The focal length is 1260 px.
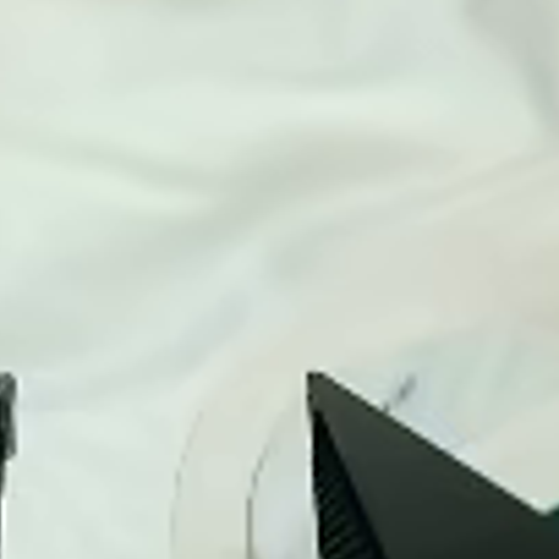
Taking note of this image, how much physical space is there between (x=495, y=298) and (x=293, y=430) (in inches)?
2.72

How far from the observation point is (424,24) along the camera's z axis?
1.141 feet

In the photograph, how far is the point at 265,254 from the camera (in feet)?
1.197

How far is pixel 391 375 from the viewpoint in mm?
366

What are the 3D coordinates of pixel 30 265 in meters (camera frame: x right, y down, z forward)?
(-0.075, -0.004, 0.373)

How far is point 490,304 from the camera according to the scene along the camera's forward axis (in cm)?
35.8

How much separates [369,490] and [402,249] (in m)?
0.227

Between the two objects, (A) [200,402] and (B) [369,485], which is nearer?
(B) [369,485]

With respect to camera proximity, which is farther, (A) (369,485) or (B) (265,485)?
(B) (265,485)

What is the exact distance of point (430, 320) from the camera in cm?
36.1

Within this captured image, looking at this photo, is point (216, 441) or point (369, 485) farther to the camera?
point (216, 441)

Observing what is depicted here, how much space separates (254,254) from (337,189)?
0.030 metres

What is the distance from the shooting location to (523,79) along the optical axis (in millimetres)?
346

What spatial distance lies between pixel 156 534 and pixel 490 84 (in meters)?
0.164

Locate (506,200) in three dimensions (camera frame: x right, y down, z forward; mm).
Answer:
(61, -22, 352)

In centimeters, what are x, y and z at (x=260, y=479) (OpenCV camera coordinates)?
(-0.6, 5.9, 37.7)

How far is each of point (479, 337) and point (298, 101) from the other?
0.082 m

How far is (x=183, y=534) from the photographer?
38.2 centimetres

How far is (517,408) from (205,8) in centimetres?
14.1

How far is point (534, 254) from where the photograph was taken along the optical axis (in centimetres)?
35.4

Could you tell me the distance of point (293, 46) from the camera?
353mm
